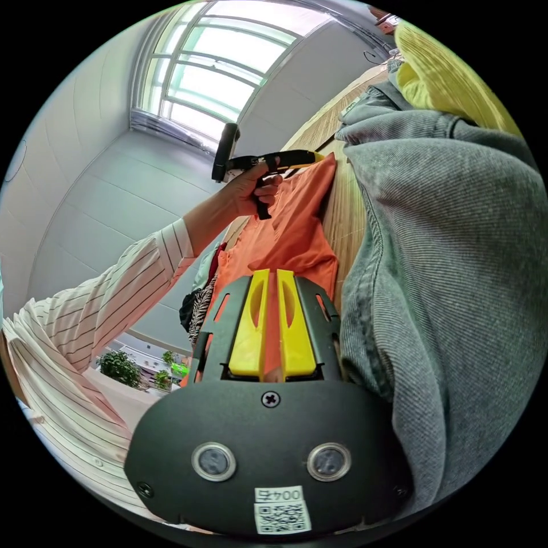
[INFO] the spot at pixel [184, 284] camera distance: 170 cm
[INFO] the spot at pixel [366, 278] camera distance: 8 cm
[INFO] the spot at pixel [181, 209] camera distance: 178 cm
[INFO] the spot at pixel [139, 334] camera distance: 131 cm
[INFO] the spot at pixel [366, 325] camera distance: 6 cm
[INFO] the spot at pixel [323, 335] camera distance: 7 cm
